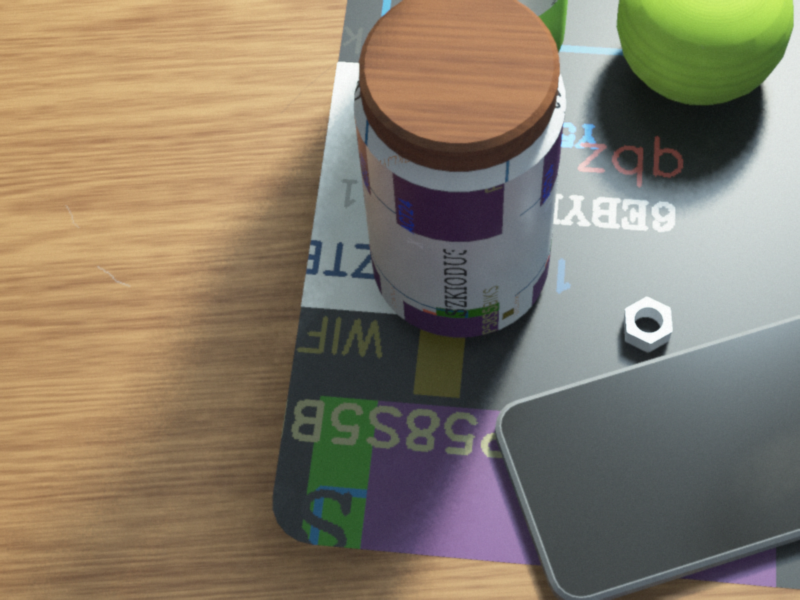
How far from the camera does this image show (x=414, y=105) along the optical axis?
1.500 ft

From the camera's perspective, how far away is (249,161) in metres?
0.60

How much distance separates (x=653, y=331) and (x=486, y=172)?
0.13 metres

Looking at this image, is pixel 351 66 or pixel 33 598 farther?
pixel 351 66

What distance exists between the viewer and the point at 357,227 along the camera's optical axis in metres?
0.59

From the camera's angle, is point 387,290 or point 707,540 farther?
point 387,290

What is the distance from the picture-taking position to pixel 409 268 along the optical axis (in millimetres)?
522

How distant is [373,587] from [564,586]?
0.213 ft

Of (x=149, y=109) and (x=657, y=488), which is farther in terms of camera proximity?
(x=149, y=109)

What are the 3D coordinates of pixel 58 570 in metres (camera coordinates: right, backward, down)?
(-0.118, -0.532, 0.093)

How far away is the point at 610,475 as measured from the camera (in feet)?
1.74

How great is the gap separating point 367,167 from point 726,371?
0.15m

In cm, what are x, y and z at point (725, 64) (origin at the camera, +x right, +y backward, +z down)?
(11.9, -56.3, -8.6)

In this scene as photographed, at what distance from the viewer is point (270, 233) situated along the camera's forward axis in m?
0.59

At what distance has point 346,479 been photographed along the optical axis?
54.3 cm

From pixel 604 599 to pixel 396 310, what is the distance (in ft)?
0.42

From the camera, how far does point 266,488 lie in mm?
543
